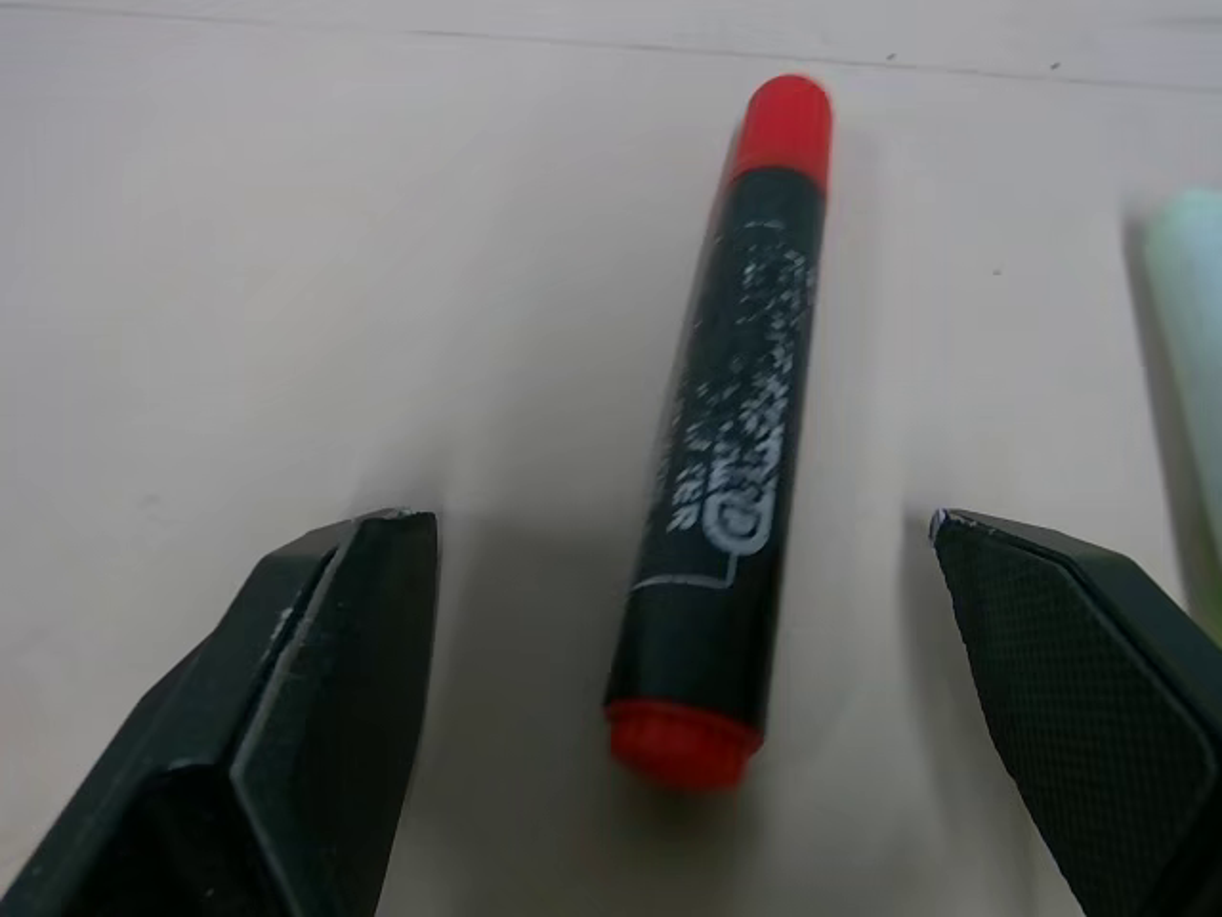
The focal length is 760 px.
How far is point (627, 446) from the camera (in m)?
0.114
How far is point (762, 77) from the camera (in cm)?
16.8
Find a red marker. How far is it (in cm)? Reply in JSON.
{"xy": [726, 480], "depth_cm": 9.2}
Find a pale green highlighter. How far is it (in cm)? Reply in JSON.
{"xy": [1192, 346], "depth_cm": 12.4}
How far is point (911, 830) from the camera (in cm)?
8.6
